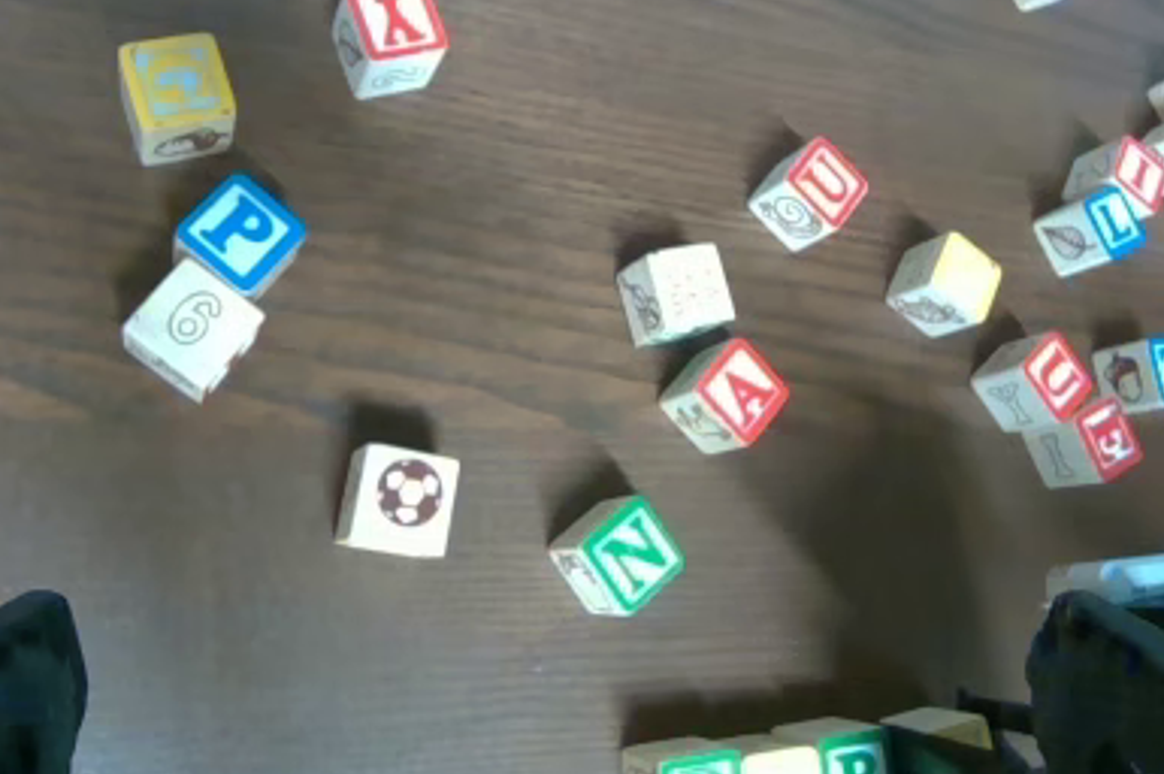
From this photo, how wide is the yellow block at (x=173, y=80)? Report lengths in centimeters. About 3.0 centimeters across.
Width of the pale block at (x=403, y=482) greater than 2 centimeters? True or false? true
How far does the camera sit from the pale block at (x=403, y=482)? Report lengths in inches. The pale block at (x=403, y=482) sits about 12.0 inches away.
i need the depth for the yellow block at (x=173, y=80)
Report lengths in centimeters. About 31.1 centimeters.
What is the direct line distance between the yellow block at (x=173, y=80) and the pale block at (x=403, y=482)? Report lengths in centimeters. Roughly 14.7 centimeters.
